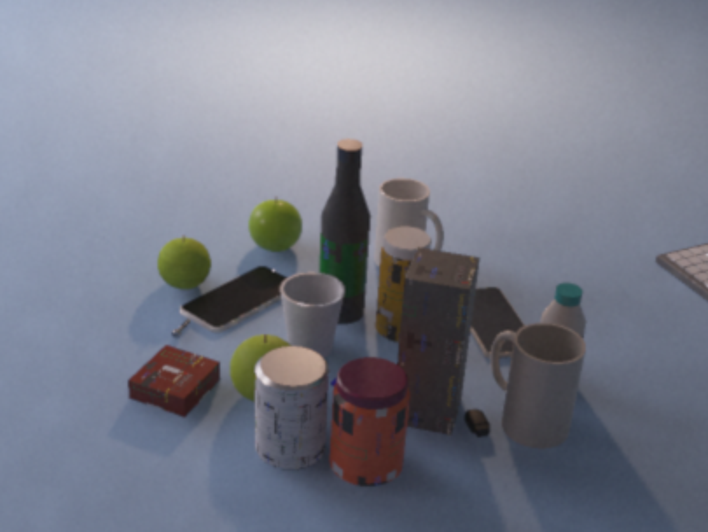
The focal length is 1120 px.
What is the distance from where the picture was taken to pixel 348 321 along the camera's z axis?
1.39 metres

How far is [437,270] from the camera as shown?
3.770 ft

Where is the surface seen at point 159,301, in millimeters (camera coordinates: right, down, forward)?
(-245, 45, 1415)

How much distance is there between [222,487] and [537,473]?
0.33 metres

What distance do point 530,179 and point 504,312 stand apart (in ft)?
1.33

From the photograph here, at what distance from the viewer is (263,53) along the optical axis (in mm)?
2172

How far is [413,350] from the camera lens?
1.17 meters

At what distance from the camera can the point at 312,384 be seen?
1106 mm

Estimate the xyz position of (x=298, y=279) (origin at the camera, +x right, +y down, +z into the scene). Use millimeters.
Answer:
(-66, 16, 1329)

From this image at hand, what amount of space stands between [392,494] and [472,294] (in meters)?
0.22

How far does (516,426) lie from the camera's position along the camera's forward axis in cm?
120.5

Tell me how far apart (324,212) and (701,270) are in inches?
21.46

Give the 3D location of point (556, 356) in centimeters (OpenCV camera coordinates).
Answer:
(22.3, 9.9, 122.7)

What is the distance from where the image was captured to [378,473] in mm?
1126

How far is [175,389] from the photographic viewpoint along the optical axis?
1220mm

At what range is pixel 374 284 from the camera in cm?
147.7
